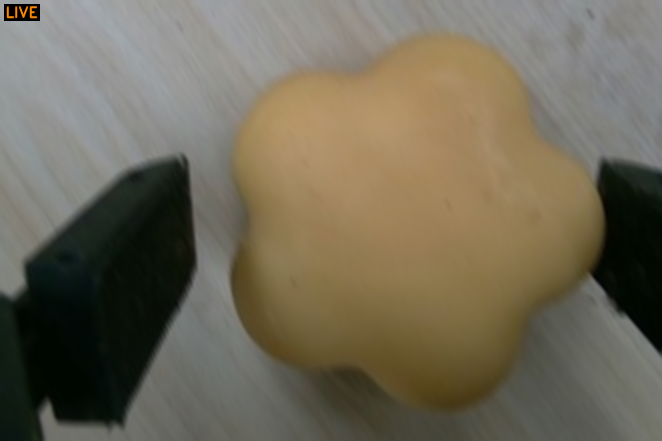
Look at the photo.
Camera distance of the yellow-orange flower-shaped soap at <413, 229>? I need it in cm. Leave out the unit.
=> 7.5
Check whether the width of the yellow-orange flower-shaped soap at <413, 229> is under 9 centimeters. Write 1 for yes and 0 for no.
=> 1
